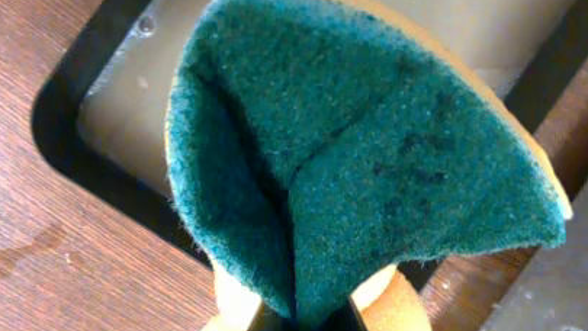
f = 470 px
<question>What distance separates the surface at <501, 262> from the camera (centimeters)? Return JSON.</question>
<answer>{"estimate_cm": 27}</answer>
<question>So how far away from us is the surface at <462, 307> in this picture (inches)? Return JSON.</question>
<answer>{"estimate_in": 11}</answer>
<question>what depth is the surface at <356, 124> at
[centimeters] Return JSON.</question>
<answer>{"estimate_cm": 8}</answer>
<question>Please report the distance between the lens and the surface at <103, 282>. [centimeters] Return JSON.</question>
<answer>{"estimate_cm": 25}</answer>
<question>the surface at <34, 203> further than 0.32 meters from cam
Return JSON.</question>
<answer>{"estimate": false}</answer>
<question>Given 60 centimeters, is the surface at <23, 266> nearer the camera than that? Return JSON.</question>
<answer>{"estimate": true}</answer>
